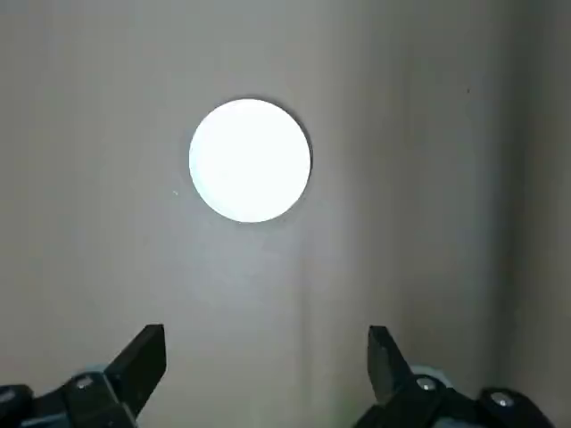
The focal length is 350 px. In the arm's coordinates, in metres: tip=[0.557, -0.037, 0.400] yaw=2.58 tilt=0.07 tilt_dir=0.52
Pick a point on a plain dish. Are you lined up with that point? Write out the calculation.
Plain dish: pixel (251, 160)
Where the gripper would land: (294, 204)
Gap right in the picture: about -0.066 m
Gap up in the picture: about 0.066 m
Picture right, in the arm's axes = (cos(yaw), sin(yaw)) = (cos(2.58), sin(2.58)) = (-0.846, 0.533)
Picture up, in the arm's axes = (-sin(yaw), cos(yaw)) = (-0.533, -0.846)
Move = gap right * picture right + gap up * picture up = -0.066 * (-0.846, 0.533) + 0.066 * (-0.533, -0.846) = (0.021, -0.091) m
New position = tip + move = (0.557, -0.037) + (0.021, -0.091) = (0.578, -0.128) m
Distance to move = sqrt(0.021^2 + (-0.091)^2) = 0.093 m
Lined up (within 0.02 m)? 0.093 >= 0.02, so no
